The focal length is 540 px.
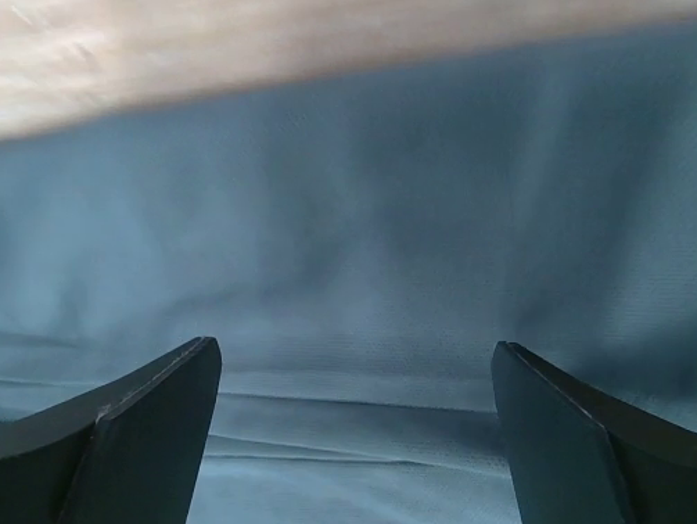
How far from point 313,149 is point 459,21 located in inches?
2.01

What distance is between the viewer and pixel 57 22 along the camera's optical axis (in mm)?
169

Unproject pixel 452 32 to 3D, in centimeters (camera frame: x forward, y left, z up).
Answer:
(13.0, -2.5, 5.4)

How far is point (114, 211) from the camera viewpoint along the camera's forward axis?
19.3 centimetres

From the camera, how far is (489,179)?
5.54 inches

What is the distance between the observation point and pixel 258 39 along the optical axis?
0.487ft

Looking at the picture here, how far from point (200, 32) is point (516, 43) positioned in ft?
0.28

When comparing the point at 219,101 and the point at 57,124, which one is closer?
the point at 219,101

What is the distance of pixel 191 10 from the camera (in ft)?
0.50

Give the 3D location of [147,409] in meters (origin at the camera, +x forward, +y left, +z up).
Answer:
(0.101, 0.037, -0.028)

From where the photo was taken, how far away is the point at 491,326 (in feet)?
0.52

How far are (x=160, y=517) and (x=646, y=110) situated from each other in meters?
0.14

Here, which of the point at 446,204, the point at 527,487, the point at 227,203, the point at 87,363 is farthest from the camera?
the point at 87,363

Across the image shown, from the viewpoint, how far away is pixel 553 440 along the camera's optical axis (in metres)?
0.10

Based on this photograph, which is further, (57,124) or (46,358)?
(46,358)

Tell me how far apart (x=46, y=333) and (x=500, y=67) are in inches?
8.42

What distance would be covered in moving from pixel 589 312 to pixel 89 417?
123 mm

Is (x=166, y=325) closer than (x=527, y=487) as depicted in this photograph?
No

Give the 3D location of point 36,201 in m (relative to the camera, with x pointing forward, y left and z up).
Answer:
(0.204, 0.116, 0.022)

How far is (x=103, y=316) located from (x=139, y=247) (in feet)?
0.14

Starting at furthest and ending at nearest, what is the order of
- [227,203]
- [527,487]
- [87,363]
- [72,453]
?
1. [87,363]
2. [227,203]
3. [527,487]
4. [72,453]

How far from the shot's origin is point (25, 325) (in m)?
0.24

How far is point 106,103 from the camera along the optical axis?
6.88 inches
